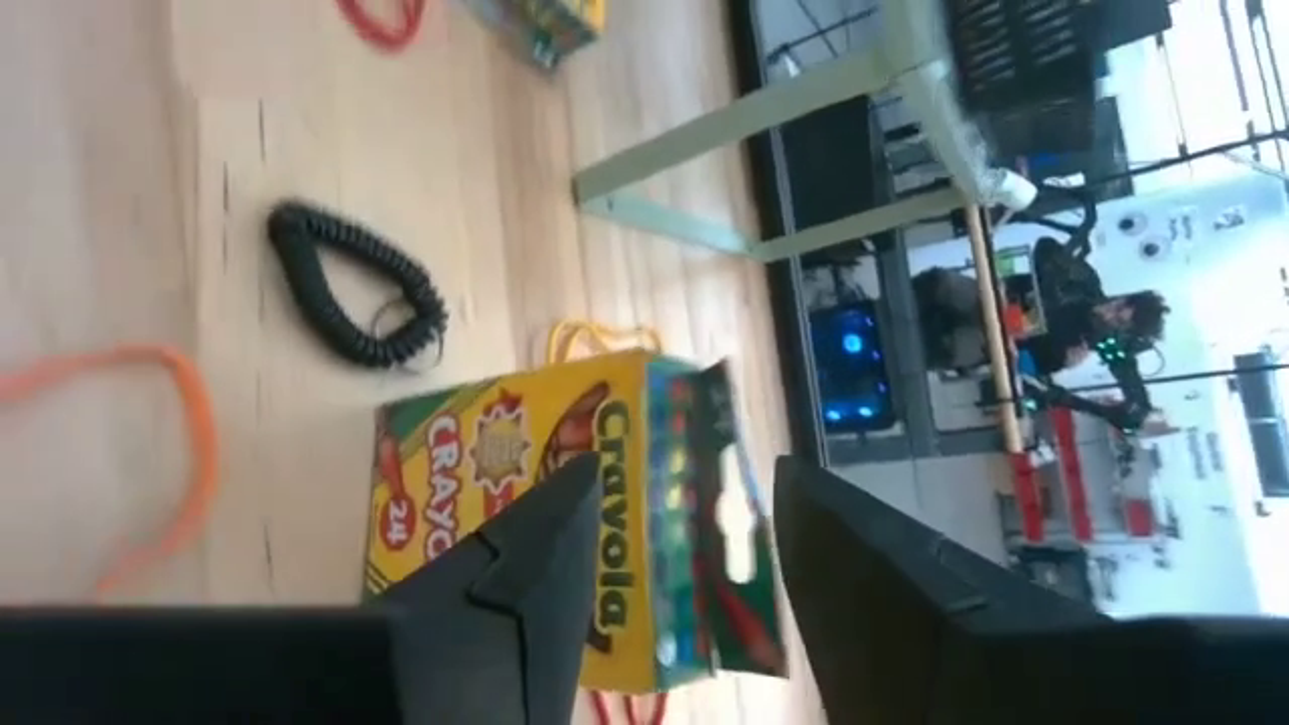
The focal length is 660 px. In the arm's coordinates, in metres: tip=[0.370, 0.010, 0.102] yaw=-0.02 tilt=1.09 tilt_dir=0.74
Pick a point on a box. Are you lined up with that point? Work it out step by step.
Box: pixel (671, 528)
Spot straight below the gripper: (318, 509)
Offset right in the picture ≈ 0.027 m
Offset up in the picture ≈ -0.005 m
Picture right, in the arm's axes = (cos(yaw), sin(yaw)) = (cos(-0.02), sin(-0.02)) = (1.000, -0.020)
Picture up, in the arm's axes = (-sin(yaw), cos(yaw)) = (0.020, 1.000)
Move = offset right * picture right + offset up * picture up = 0.027 * (1.000, -0.020) + (-0.005) * (0.020, 1.000) = (0.027, -0.006) m
New position = tip + move = (0.370, 0.010) + (0.027, -0.006) = (0.397, 0.004) m
Length of the move = sqrt(0.027^2 + (-0.006)^2) = 0.028 m
Lined up (within 0.02 m)? 0.028 >= 0.02, so no
